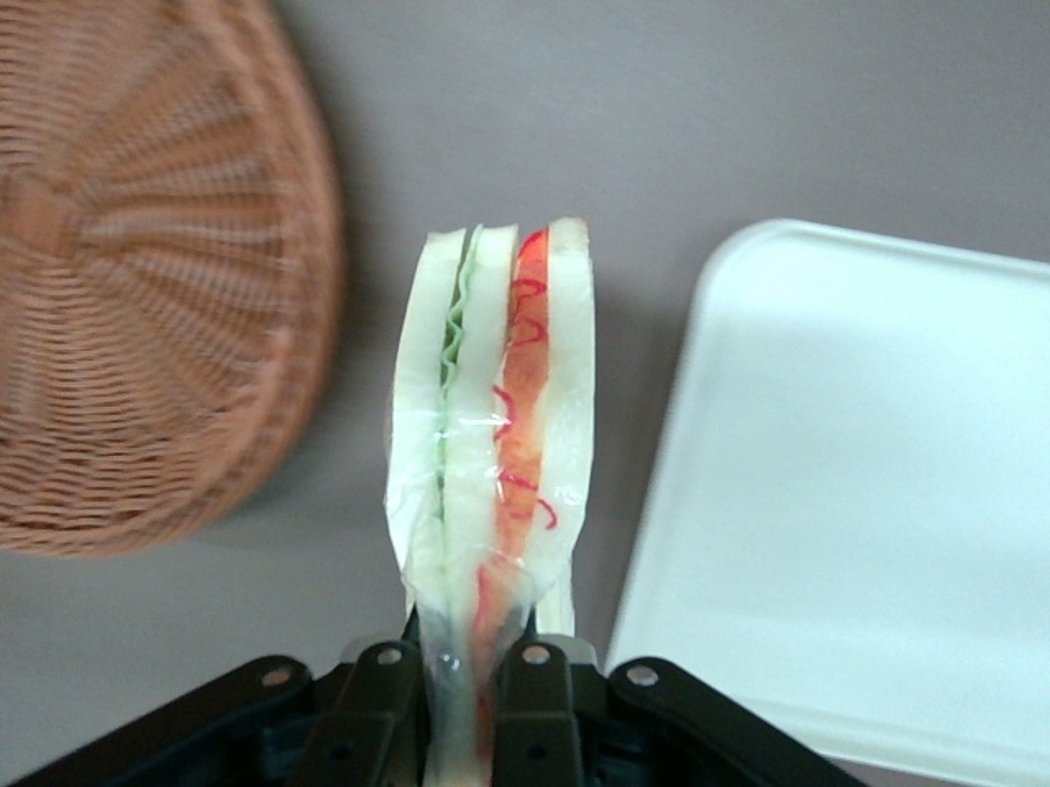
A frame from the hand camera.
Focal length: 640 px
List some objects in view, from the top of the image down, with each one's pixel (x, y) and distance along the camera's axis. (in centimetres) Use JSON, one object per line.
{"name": "brown wicker basket", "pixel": [171, 261], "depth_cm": 28.6}
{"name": "white plastic tray", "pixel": [845, 530], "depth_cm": 30.9}

